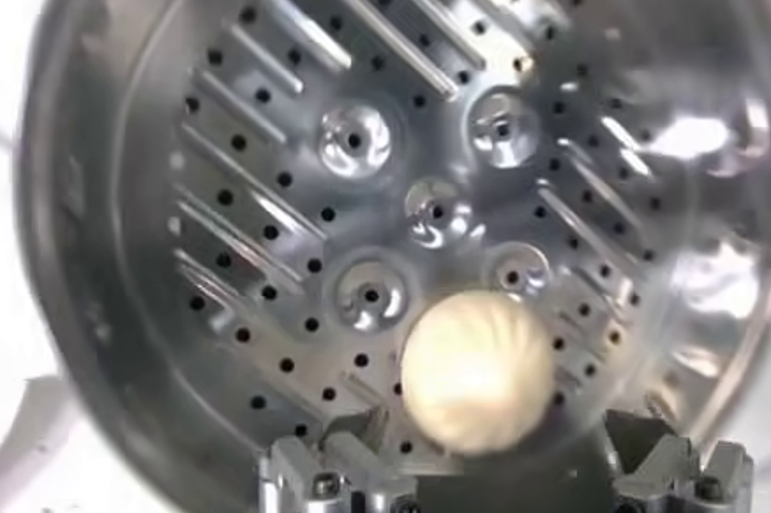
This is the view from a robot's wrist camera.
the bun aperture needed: 0.07 m.
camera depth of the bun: 0.26 m.
